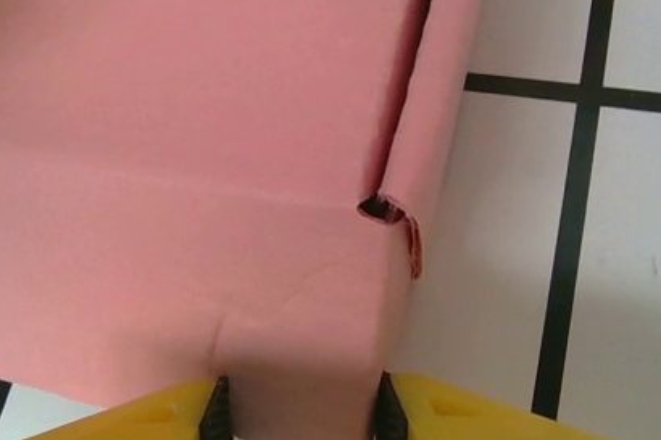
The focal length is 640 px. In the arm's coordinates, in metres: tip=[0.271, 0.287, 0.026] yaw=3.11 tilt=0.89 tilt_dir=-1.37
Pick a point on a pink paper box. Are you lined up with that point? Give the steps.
Pink paper box: at (87, 134)
Where the gripper would land if lowered vertically: (303, 412)
Error right in the image ≈ -0.034 m
Error up in the image ≈ 0.046 m
Image right, in the arm's axes = (cos(yaw), sin(yaw)) = (cos(3.11), sin(3.11)) = (-1.000, 0.032)
Image up, in the arm's axes = (-sin(yaw), cos(yaw)) = (-0.032, -1.000)
Move = error right × image right + error up × image up = -0.034 × (-1.000, 0.032) + 0.046 × (-0.032, -1.000) = (0.033, -0.047) m
New position = tip + move = (0.271, 0.287) + (0.033, -0.047) = (0.304, 0.240) m
Distance to move = √(0.033² + (-0.047)²) = 0.057 m
Lined up (within 0.02 m)? 0.057 ≥ 0.02, so no
